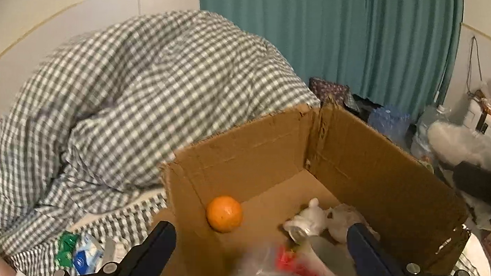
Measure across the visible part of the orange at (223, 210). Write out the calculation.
True size ~ 5.7 cm
Edges: (221, 195), (227, 232)
Apparent size = sqrt((227 - 221)**2 + (232 - 195)**2) = 37 px
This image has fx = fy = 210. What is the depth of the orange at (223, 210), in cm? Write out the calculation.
Depth = focal length * true size / apparent size = 210 * 5.7 / 37 = 32.4 cm
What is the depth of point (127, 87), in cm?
30.7
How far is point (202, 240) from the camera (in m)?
0.220
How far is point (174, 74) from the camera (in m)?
0.327
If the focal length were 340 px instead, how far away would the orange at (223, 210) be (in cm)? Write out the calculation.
Depth = focal length * true size / apparent size = 340 * 5.7 / 37 = 52.4 cm
